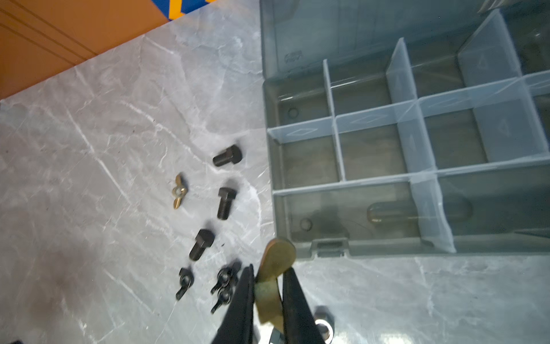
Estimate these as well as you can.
The surface at (121, 151) appears at a camera distance of 364 mm.
By my estimate, the surface at (87, 293) is 337 mm from the camera.
The camera is separated from the surface at (47, 86) by 476 mm.
Measured from the camera, the surface at (285, 92) is 268 mm away.
The surface at (91, 16) has a depth from the camera of 357 mm.
Of the surface at (73, 25) and the surface at (171, 321), the one farther from the camera is the surface at (73, 25).
Measured in 3D, the distance from the surface at (285, 92) to the surface at (91, 16) is 400 mm.
The direct distance between the surface at (73, 25) and the surface at (47, 86) works out to 211 mm.
